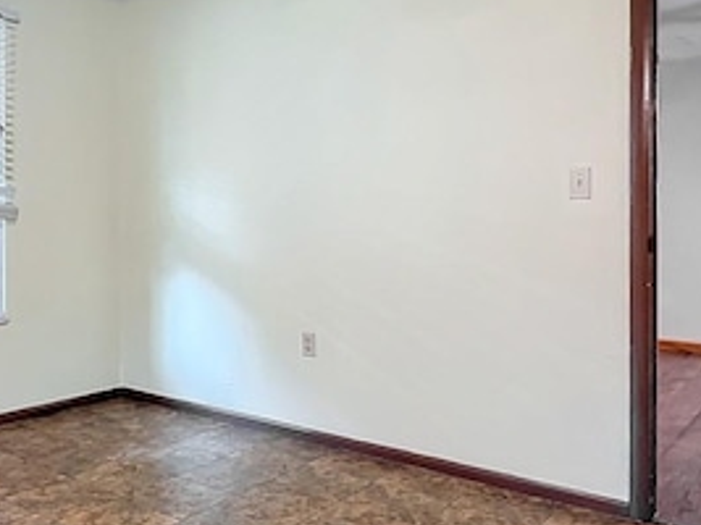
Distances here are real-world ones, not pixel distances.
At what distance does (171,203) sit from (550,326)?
1968mm

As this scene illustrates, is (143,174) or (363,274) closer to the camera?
(363,274)

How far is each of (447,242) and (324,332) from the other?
0.71 meters

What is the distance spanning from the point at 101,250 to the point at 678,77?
5004 mm

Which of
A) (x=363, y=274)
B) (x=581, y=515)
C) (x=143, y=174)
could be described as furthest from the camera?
(x=143, y=174)

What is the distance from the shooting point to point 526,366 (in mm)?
2985

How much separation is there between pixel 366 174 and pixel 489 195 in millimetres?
539

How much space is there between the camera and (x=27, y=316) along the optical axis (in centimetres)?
352

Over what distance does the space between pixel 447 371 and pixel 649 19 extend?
1.45m

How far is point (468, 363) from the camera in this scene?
3097 millimetres

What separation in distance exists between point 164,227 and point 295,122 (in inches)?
38.7

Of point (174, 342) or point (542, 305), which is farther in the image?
point (174, 342)

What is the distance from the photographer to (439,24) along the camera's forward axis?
10.1 feet

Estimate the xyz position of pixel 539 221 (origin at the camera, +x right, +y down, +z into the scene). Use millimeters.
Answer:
(652, -159, 2948)

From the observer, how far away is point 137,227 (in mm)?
3979

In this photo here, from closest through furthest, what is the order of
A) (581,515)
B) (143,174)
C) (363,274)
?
1. (581,515)
2. (363,274)
3. (143,174)

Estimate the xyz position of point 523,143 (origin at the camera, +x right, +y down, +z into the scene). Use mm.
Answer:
(606, -456, 2964)

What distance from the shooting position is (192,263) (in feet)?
12.5

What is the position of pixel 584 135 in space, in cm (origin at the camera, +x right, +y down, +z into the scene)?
(78, -46, 285)

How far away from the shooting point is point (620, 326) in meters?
2.82

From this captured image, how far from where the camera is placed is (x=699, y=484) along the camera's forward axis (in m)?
3.21

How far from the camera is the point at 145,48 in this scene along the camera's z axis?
3.89m

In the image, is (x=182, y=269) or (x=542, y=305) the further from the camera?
(x=182, y=269)
